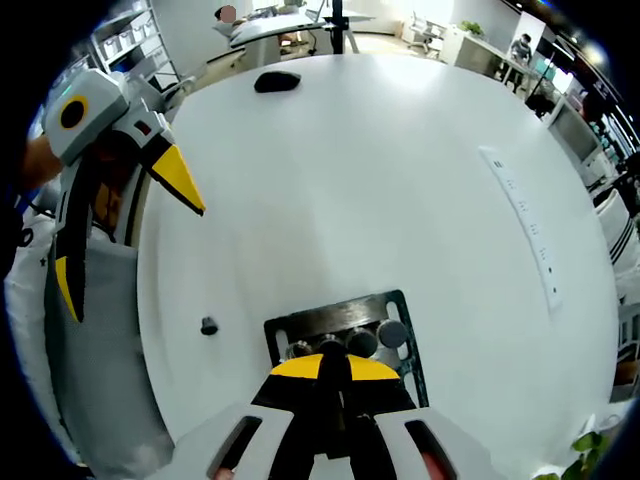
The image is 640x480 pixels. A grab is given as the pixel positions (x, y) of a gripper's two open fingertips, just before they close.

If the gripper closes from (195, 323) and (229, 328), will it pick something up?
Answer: Yes

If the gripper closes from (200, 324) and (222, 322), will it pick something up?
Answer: Yes

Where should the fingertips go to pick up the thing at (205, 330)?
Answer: [[205, 311], [216, 340]]

